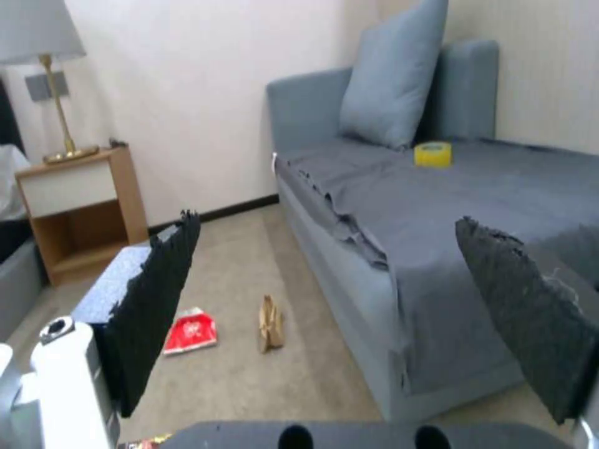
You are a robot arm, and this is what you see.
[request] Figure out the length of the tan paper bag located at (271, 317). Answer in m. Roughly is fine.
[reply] 0.16 metres.
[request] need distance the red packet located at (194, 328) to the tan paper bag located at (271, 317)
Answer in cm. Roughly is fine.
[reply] 26 centimetres.
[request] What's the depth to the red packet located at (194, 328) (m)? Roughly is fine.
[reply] 0.99 metres.
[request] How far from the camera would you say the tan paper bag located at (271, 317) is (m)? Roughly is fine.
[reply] 0.98 metres.
